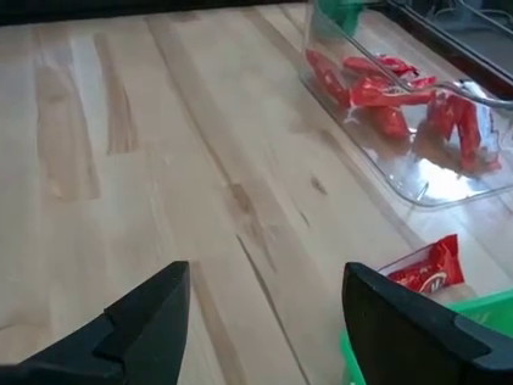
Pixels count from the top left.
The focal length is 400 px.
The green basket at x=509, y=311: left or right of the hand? right
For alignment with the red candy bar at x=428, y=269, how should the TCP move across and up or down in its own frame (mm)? right 112 mm, then down 67 mm
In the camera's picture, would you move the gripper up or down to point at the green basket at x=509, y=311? down
